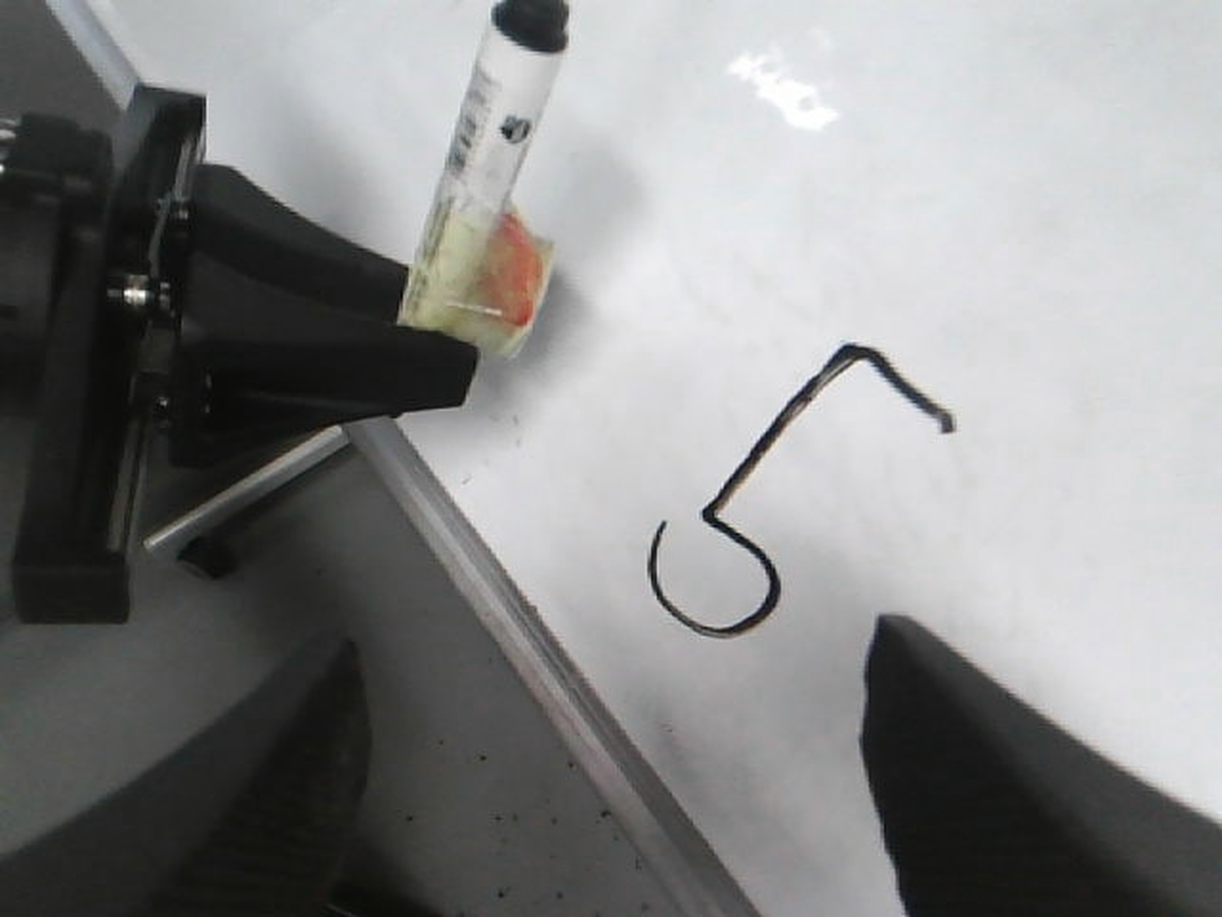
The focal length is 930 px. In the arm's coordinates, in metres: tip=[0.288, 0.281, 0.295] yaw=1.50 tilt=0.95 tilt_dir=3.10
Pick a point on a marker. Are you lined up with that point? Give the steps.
Marker: pixel (482, 272)
Spot straight below the gripper: (656, 904)
Offset right in the picture ≈ -0.034 m
Offset up in the picture ≈ 0.126 m
Picture right, in the arm's axes = (cos(yaw), sin(yaw)) = (cos(1.50), sin(1.50)) = (0.071, 0.997)
Picture up, in the arm's axes = (-sin(yaw), cos(yaw)) = (-0.997, 0.071)
Move = offset right × picture right + offset up × picture up = -0.034 × (0.071, 0.997) + 0.126 × (-0.997, 0.071) = (-0.128, -0.025) m
Goal = tip + move = (0.288, 0.281) + (-0.128, -0.025) = (0.160, 0.256) m
Length of the move = √((-0.128)² + (-0.025)²) = 0.130 m
Lined up (within 0.02 m)? 0.130 ≥ 0.02, so no
